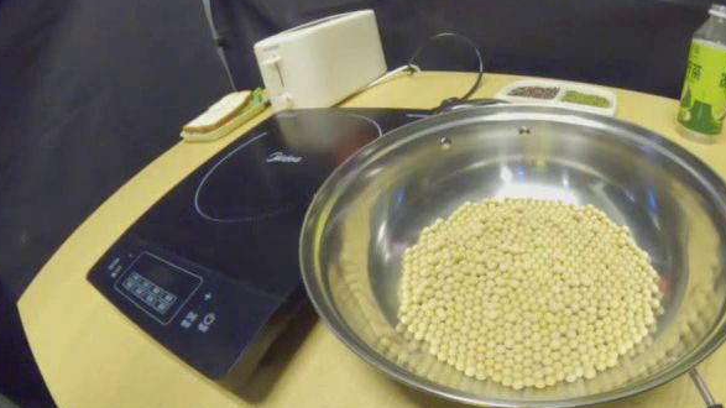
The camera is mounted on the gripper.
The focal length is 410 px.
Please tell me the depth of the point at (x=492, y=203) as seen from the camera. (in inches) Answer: roughly 12.2 in
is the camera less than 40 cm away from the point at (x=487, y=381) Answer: yep
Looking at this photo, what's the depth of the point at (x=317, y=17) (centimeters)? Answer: roughly 82.9 cm
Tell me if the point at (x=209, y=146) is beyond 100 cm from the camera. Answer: nope
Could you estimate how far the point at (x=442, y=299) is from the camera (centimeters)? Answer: roughly 24.4 cm
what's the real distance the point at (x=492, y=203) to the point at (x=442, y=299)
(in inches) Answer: roughly 4.4 in
